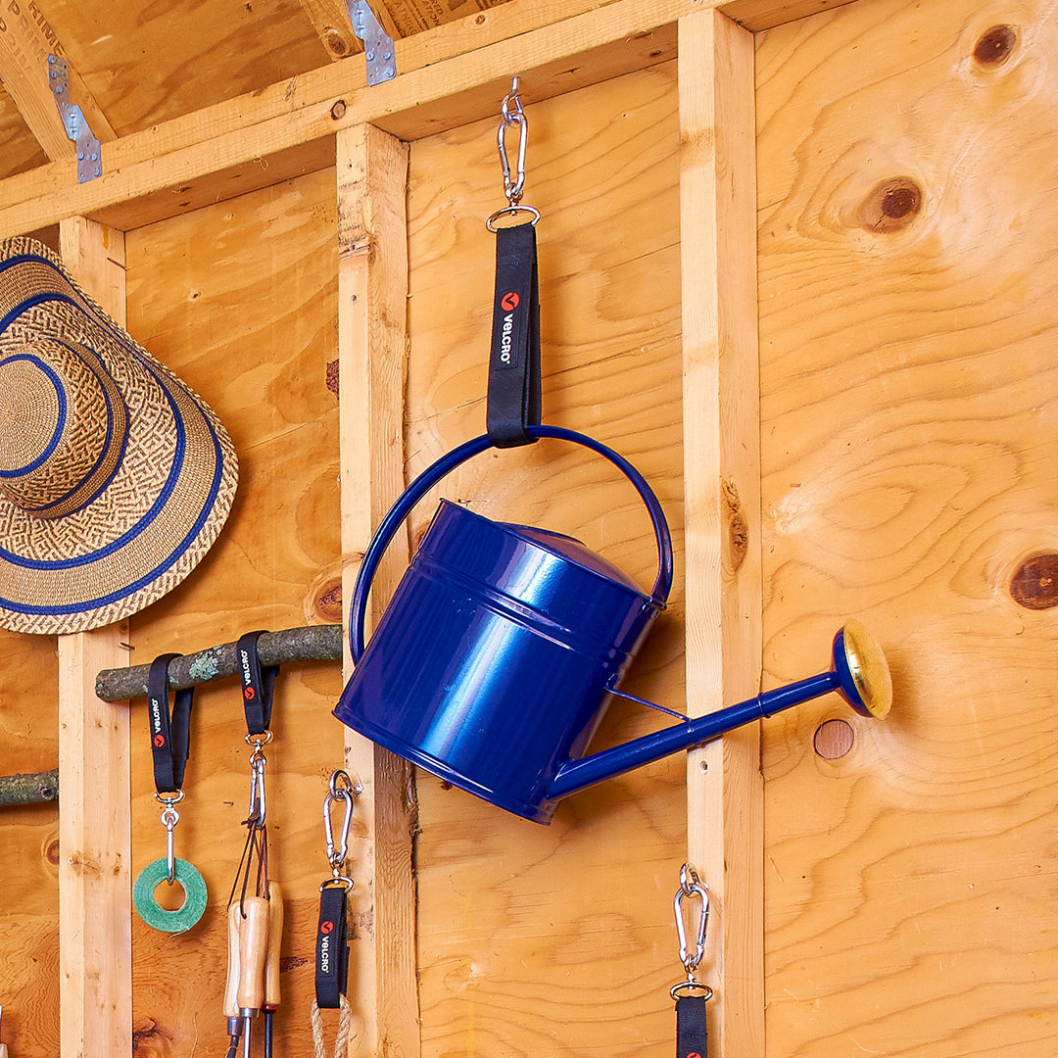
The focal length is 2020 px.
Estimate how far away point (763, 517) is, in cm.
192.8
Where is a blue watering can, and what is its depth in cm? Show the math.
Pixel: (533, 650)
Endpoints: (352, 630), (889, 697)
Size in the image = √((889 - 352)² + (697 - 630)²) = 541 px
Real size ≈ 49.2 cm
Distance = focal length × real size / size in the image = 2020 × 49.2 / 541 = 183.7 cm
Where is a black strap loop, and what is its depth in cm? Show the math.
Pixel: (515, 341)
Endpoints: (511, 447), (519, 224)
Size in the image = √((519 - 511)² + (447 - 224)²) = 223 px
Real size ≈ 21.4 cm
Distance = focal length × real size / size in the image = 2020 × 21.4 / 223 = 193.8 cm
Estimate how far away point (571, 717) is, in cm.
183.8
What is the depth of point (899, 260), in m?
1.888
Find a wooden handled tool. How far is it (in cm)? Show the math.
Pixel: (273, 946)
Endpoints: (271, 1008), (275, 882)
Size in the image = √((275 - 271)² + (1008 - 882)²) = 126 px
Real size ≈ 13.2 cm
Distance = focal length × real size / size in the image = 2020 × 13.2 / 126 = 211.6 cm
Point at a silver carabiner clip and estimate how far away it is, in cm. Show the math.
Pixel: (504, 162)
Endpoints: (512, 215), (513, 77)
Size in the image = √((513 - 512)² + (215 - 77)²) = 138 px
Real size ≈ 13.7 cm
Distance = focal length × real size / size in the image = 2020 × 13.7 / 138 = 200.5 cm
